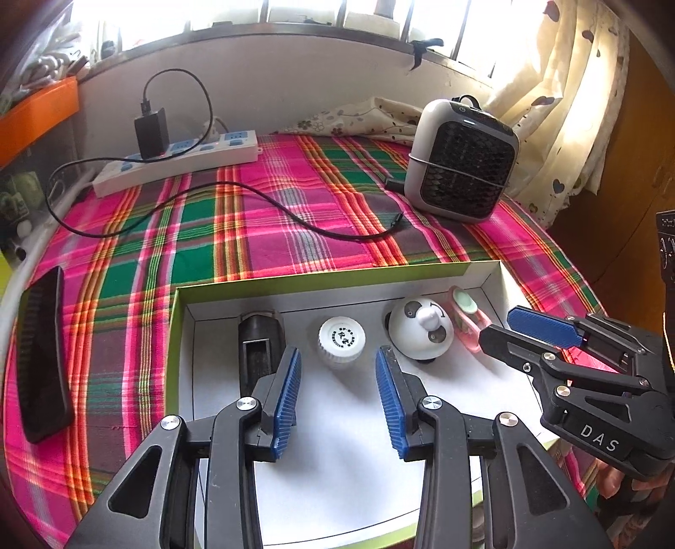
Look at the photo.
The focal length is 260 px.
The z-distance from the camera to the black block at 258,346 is 5.1in.
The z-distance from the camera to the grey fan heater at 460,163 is 8.8in.
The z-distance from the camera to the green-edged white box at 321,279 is 6.0in.
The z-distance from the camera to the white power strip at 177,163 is 10.3in.
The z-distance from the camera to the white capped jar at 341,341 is 5.6in.
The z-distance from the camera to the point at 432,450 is 2.5in.
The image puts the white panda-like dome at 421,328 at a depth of 6.0in.
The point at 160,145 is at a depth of 9.8in.
